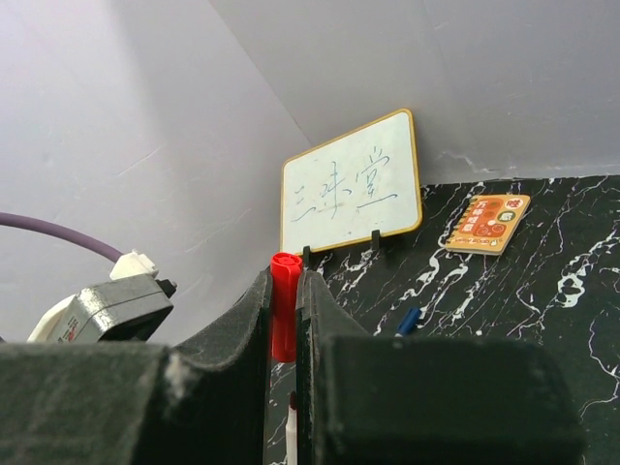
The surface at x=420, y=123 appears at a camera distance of 63.1 centimetres.
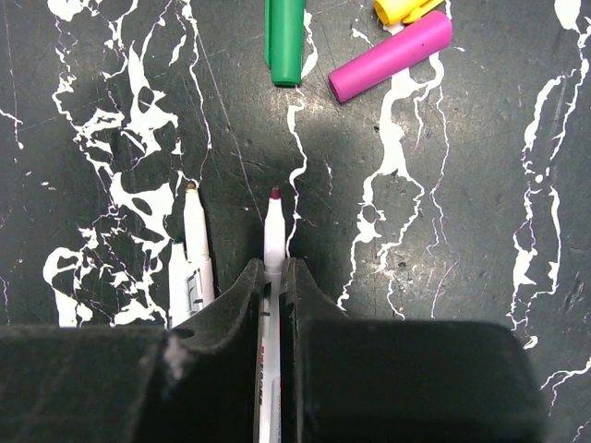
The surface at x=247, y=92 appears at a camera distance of 13.8 centimetres.
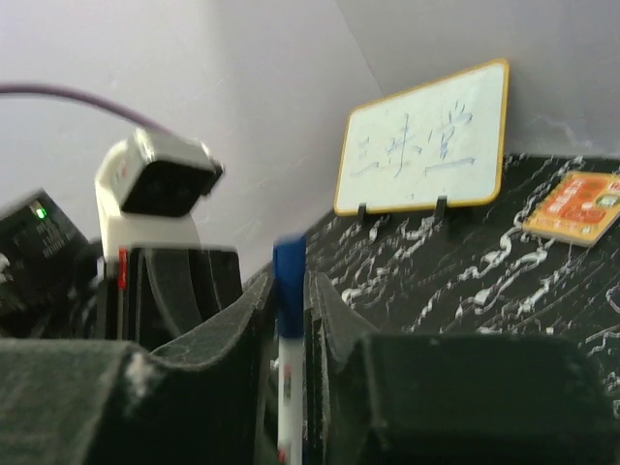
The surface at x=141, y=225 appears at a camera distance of 20.3 centimetres.
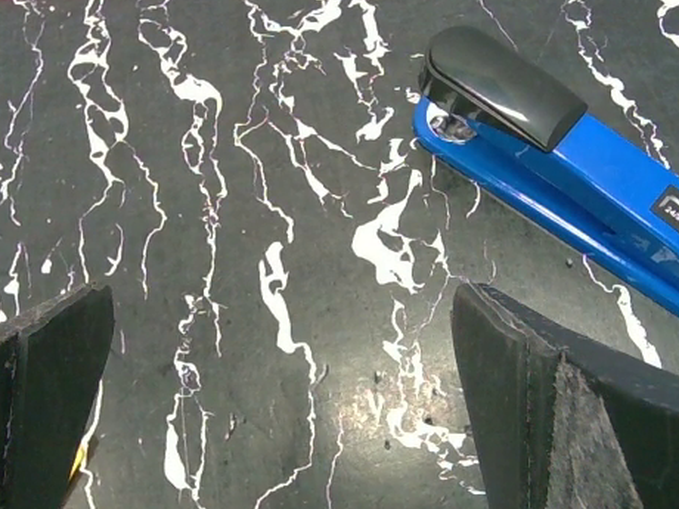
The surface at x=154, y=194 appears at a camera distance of 29.5 centimetres.
